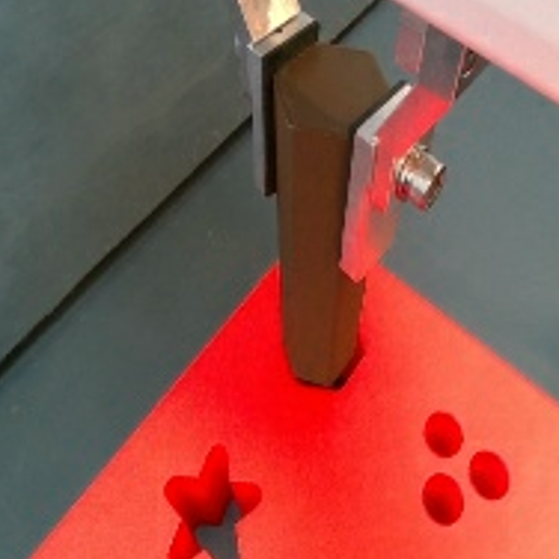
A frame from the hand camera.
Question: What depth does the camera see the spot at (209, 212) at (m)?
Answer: 0.319 meters or so.

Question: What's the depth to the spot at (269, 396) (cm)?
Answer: I'd estimate 19.8 centimeters.

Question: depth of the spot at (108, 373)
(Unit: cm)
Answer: I'd say 26.6 centimeters.

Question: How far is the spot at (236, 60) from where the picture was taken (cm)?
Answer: Estimated at 34.9 centimeters.

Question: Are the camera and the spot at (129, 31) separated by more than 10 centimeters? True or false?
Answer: True

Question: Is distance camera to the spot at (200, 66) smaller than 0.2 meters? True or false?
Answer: False

